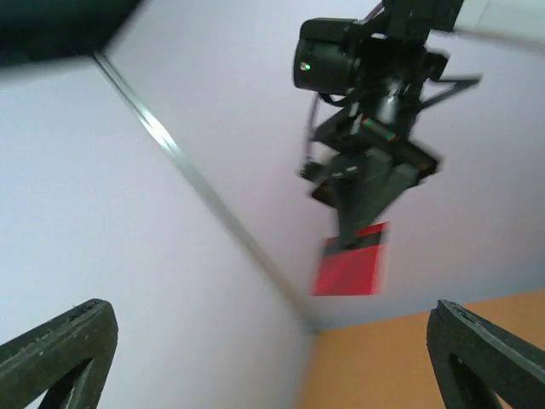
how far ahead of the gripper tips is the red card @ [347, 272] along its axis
About 132 millimetres.

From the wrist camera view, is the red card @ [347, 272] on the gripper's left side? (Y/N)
N

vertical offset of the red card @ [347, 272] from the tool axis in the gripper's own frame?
85 millimetres down.

